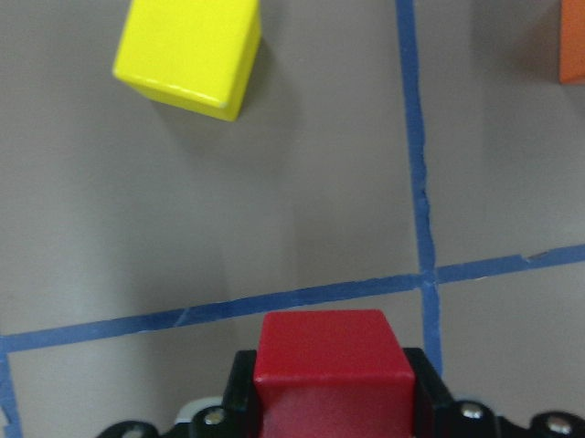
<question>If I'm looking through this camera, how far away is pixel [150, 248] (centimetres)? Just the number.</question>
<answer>23.0</answer>
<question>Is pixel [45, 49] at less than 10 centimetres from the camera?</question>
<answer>no</answer>
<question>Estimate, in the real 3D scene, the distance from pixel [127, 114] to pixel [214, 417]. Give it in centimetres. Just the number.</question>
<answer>17.0</answer>
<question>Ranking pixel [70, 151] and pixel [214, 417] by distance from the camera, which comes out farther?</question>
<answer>pixel [70, 151]</answer>
